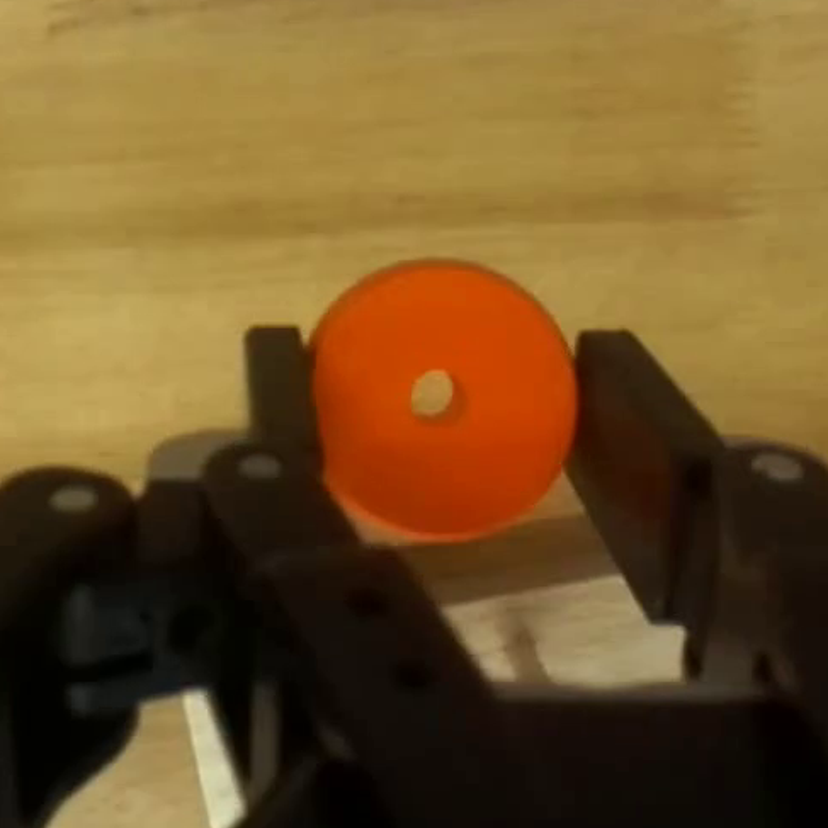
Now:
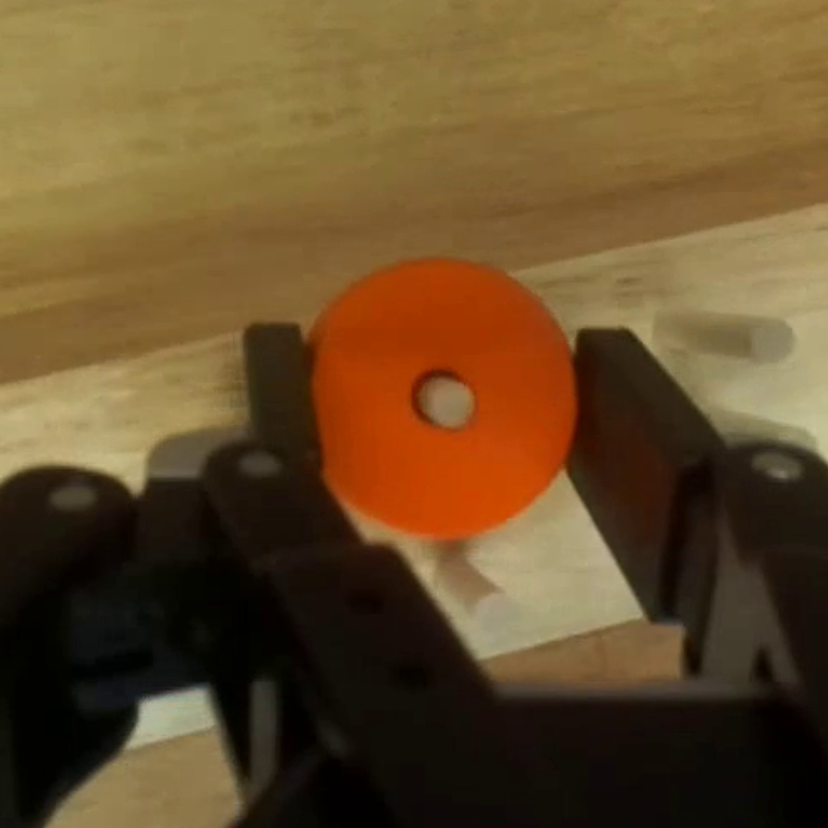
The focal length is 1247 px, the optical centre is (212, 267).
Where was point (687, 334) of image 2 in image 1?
hidden
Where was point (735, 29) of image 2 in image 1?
[821, 344]
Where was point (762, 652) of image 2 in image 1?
on the gripper
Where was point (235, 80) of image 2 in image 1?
hidden
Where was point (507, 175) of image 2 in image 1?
hidden
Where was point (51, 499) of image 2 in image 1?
on the gripper
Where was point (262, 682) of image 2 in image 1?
on the gripper
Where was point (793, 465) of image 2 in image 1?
on the gripper
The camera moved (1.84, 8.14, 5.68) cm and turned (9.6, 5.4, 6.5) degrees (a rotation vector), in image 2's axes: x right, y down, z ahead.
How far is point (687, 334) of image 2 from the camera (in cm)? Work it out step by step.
Same point in image 1: hidden, so can't triangulate
Depth: about 18.7 cm
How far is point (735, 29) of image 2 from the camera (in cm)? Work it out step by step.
Same point in image 1: (821, 344)
Lens distortion: small
Corrected for the turn = (821, 344) rotated by (-9.6, -5.4, -6.5) degrees = (708, 488)
Parallax in y = 488 - 29 = 459 px
Pixels from centre = 488 - 267 = 221 px
Depth = (focal length * move down - pixels from centre * move ahead) / parallax = (1247 * 8.14 - 221 * 5.68) / 459 = (10150.58 - 1255.28) / 459 = 8895.3 / 459 = 19.4 cm
